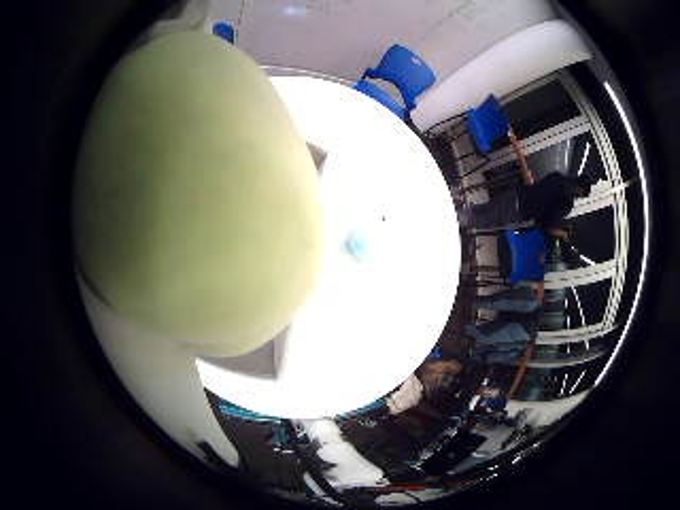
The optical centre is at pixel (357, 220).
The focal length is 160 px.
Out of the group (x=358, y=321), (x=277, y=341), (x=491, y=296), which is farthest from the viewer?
(x=491, y=296)

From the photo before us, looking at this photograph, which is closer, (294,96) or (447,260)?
(294,96)

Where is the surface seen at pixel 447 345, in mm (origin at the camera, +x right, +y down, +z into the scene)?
(1134, 1685, 1521)

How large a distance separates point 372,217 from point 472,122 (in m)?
1.551

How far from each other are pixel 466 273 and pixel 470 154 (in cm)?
161.6

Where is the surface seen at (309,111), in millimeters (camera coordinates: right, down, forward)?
(-149, -304, 394)

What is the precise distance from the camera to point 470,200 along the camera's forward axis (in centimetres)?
233.9

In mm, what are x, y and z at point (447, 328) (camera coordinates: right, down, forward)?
(1080, 1394, 1547)

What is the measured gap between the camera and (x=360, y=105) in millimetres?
497

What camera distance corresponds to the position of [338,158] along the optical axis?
41.4 cm

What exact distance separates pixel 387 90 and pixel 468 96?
928 millimetres

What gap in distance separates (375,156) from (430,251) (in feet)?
1.221

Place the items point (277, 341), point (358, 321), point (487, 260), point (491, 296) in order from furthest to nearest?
point (487, 260) > point (491, 296) > point (358, 321) > point (277, 341)

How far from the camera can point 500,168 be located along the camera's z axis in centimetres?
195.7

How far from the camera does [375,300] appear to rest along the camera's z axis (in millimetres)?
386

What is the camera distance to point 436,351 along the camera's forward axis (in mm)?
975

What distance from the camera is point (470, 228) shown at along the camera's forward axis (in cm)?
143.5

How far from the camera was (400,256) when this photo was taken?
0.453m

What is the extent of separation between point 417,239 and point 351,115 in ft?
1.509

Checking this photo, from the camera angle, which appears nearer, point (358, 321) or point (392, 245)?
point (358, 321)

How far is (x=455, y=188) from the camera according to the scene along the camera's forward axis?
2154 millimetres

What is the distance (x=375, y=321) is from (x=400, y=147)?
57.2 centimetres

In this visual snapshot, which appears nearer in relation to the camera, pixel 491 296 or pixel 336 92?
pixel 336 92
